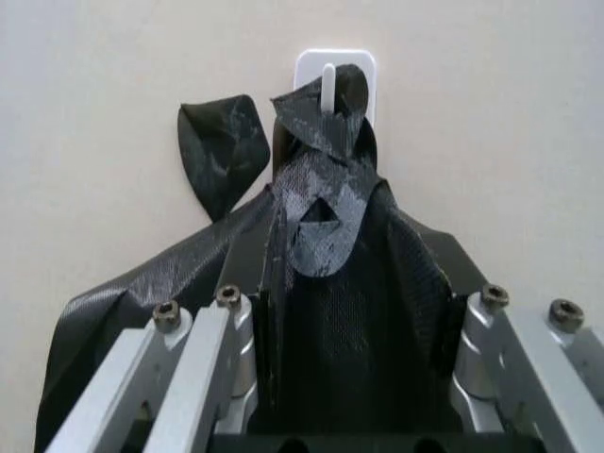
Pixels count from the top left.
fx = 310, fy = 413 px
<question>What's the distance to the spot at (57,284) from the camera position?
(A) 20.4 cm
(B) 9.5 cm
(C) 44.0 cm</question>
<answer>A</answer>
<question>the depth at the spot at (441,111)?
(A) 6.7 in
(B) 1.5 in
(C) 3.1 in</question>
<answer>A</answer>
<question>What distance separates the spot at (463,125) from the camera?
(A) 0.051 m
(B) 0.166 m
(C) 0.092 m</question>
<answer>B</answer>
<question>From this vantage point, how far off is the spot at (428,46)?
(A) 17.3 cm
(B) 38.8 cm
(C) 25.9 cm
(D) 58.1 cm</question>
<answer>A</answer>
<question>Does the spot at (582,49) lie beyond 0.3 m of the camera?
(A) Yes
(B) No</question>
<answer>B</answer>
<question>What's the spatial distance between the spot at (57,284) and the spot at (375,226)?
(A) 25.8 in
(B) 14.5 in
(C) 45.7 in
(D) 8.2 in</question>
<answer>D</answer>
